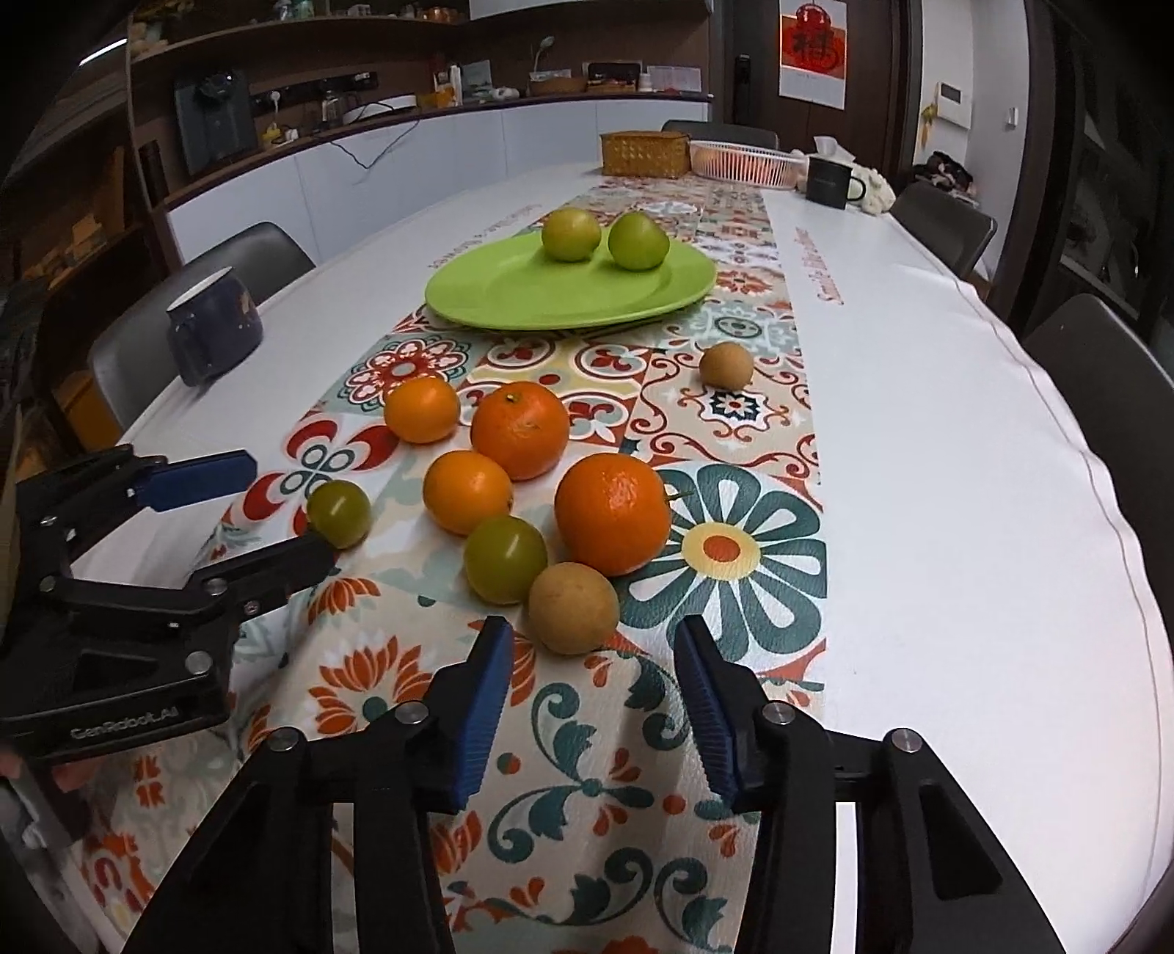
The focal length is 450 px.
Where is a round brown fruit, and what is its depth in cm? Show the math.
Location: (573, 607)
Opposite edges: (563, 656), (582, 563)
Apparent size = √((582 − 563)² + (656 − 563)²) = 95 px
Physical size ≈ 2.9 cm
Depth = focal length × physical size / apparent size = 450 × 2.9 / 95 = 13.7 cm
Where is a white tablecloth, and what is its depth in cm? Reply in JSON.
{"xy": [954, 456], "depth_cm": 19.5}
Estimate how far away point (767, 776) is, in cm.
6.3
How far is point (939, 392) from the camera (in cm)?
23.4
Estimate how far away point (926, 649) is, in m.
0.130
